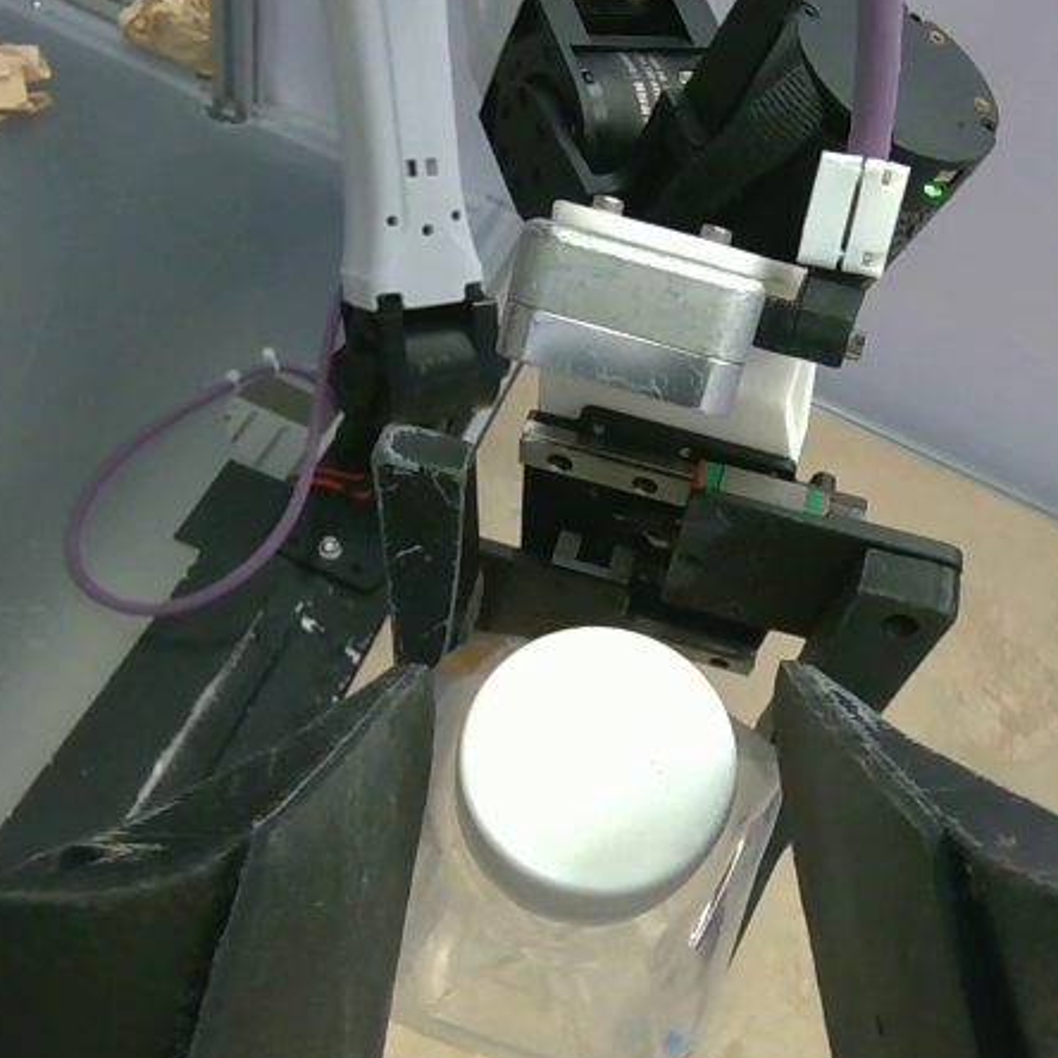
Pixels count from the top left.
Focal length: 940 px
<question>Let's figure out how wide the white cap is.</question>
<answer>Around 38mm.</answer>
